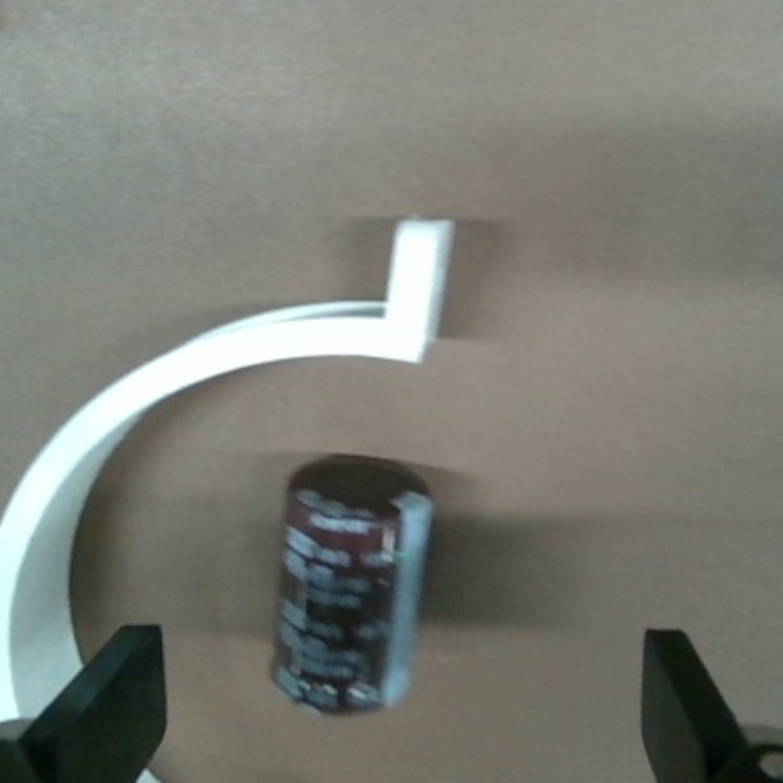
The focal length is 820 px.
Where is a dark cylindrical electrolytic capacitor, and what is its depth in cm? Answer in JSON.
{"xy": [347, 584], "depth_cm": 15.8}
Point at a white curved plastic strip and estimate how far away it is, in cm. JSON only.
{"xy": [49, 483], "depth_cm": 16.0}
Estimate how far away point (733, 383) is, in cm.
17.2
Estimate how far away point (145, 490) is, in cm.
18.7
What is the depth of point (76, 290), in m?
0.175
